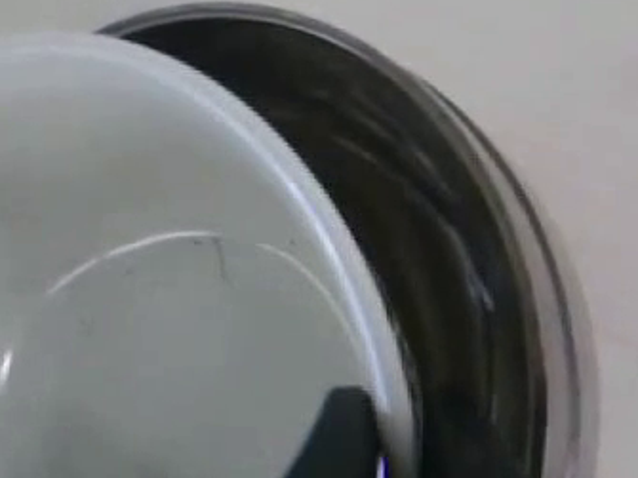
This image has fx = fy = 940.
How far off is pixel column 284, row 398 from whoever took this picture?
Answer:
The camera is 15.6 cm from pixel column 284, row 398.
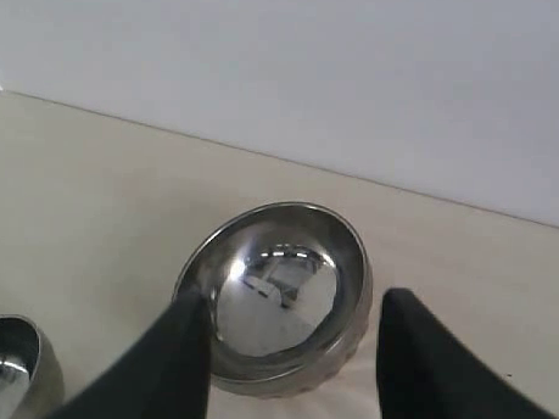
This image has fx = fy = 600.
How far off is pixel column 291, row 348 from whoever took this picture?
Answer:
The camera is 38.6 cm from pixel column 291, row 348.
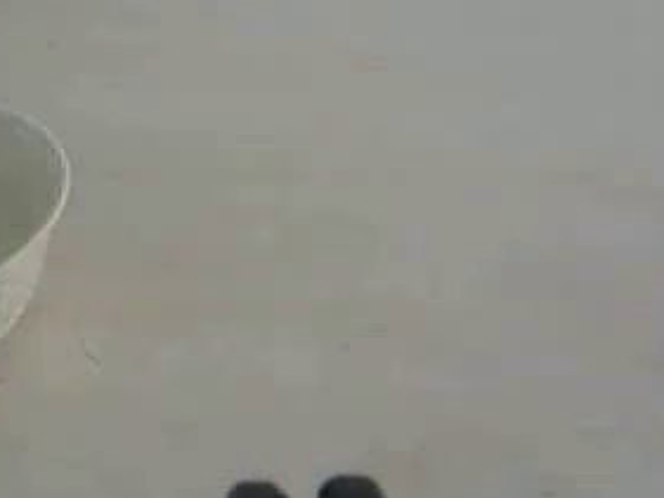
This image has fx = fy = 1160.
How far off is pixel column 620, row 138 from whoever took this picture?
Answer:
The camera is 48.7 cm from pixel column 620, row 138.
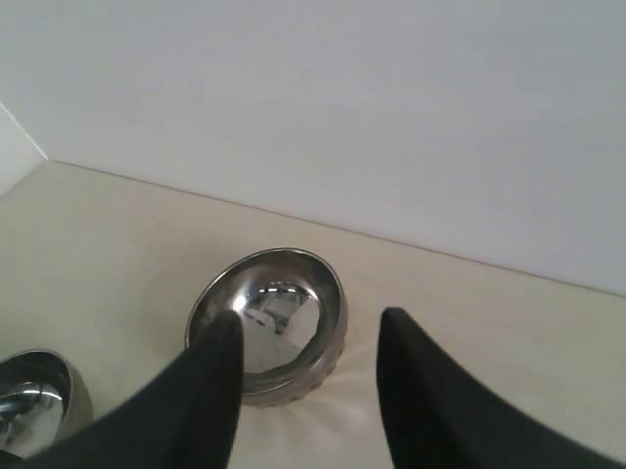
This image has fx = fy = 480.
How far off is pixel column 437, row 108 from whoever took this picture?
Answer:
The camera is 35.0 cm from pixel column 437, row 108.
